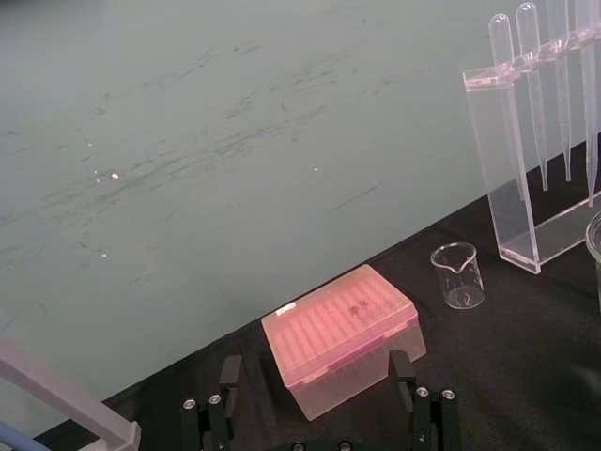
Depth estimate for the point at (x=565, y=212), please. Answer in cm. Estimated at 32.8 cm.
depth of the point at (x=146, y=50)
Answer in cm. Close to 53.4 cm.
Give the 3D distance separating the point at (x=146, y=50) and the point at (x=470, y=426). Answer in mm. About 589 mm apart.
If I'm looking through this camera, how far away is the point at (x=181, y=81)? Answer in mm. 560 mm, roughly.
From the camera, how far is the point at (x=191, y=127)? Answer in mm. Maybe 582 mm.
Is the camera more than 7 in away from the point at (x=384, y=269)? yes
